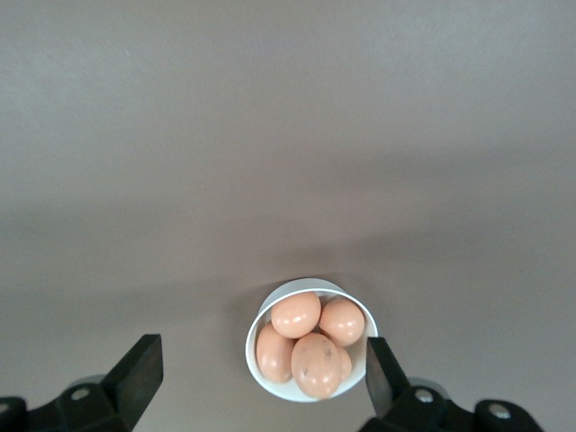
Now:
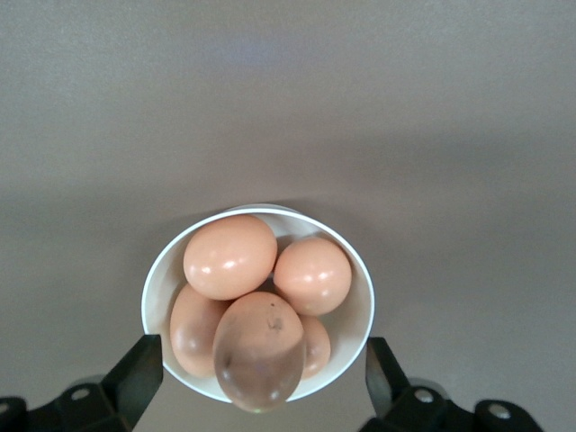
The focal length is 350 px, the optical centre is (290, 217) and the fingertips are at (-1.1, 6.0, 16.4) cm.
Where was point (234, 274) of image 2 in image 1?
[300, 323]
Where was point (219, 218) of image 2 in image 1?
[294, 295]
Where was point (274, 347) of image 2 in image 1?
[328, 365]
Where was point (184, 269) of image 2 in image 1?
[273, 321]
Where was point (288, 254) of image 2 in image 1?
[327, 310]
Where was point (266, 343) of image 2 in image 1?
[324, 362]
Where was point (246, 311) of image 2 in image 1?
[310, 345]
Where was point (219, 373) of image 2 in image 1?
[298, 379]
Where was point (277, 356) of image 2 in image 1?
[330, 370]
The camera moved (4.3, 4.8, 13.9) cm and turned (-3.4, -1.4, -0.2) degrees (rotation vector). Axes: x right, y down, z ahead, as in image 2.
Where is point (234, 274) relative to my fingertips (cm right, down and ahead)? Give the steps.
Match in image 1: (300, 323)
Lens distortion: small
Corrected for the turn = (300, 323) rotated by (3.4, 1.4, 0.2) degrees = (308, 301)
Disparity in x = 308 - 234 = 74 px
Pixels from centre = 308 - 290 = 18 px
Depth = (focal length * move right - pixels from centre * move ahead) / disparity = (350 * 4.3 - 18 * 13.9) / 74 = (1505 - 250.2) / 74 = 1254.8 / 74 = 17.0 cm
Right of the camera = (x - centre x) * depth / focal length = (234 - 290) * 17.0 / 350 = -2.7 cm
Down from the camera = (y - centre y) * depth / focal length = (274 - 217) * 17.0 / 350 = 2.8 cm
From the fingertips = (right, down, depth) - fingertips = (-2.7, 2.8, 17.0) - (-1.1, 6.0, 16.4) = (-1.6, -3.2, 0.6) cm
Between the fingers? no
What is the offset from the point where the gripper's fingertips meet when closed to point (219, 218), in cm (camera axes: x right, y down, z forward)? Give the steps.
Match in image 1: (294, 295)
Lens distortion: small
Corrected for the turn = (294, 295) rotated by (3.4, 1.4, 0.2) degrees = (302, 274)
Disparity in x = 302 - 219 = 83 px
Pixels from centre = 302 - 290 = 12 px
Depth = (focal length * move right - pixels from centre * move ahead) / disparity = (350 * 4.3 - 12 * 13.9) / 83 = (1505 - 166.8) / 83 = 1338.2 / 83 = 16.1 cm
Right of the camera = (x - centre x) * depth / focal length = (219 - 290) * 16.1 / 350 = -3.3 cm
Down from the camera = (y - centre y) * depth / focal length = (218 - 217) * 16.1 / 350 = 0.0 cm
From the fingertips = (right, down, depth) - fingertips = (-3.3, 0.0, 16.1) - (-1.1, 6.0, 16.4) = (-2.2, -6.0, -0.3) cm
Between the fingers? no
